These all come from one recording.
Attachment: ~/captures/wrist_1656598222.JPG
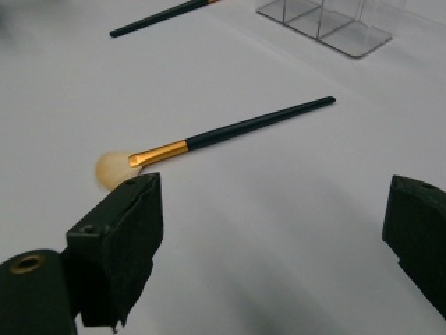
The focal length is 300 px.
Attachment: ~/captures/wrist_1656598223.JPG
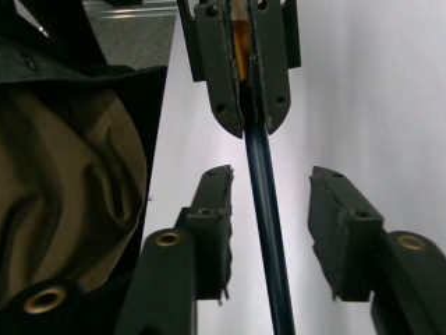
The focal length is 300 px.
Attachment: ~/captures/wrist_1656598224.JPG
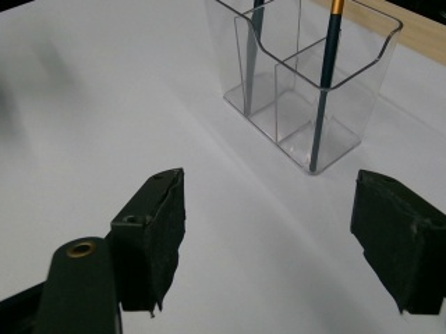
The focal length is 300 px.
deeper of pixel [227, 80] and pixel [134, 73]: pixel [134, 73]
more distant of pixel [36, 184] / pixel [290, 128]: pixel [36, 184]
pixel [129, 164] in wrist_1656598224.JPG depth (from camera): 10.6 inches
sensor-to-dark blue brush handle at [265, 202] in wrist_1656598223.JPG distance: 3.8 inches
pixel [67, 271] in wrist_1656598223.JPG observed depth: 11.2 inches
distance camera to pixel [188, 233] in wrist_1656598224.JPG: 8.7 inches
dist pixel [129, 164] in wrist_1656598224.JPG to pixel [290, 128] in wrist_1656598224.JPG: 5.6 inches
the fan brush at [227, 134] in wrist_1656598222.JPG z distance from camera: 7.7 inches
